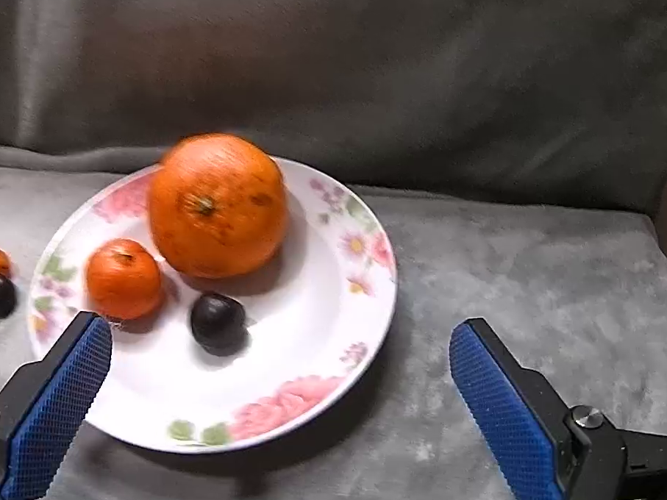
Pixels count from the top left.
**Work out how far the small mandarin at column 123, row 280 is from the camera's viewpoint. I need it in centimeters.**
About 20.1 cm.

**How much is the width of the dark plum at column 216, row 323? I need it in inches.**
About 1.0 in.

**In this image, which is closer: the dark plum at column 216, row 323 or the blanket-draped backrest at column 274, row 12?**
The dark plum.

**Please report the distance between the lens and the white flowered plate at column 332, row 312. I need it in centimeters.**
About 20.5 cm.

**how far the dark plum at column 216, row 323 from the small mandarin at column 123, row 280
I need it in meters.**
About 0.048 m.

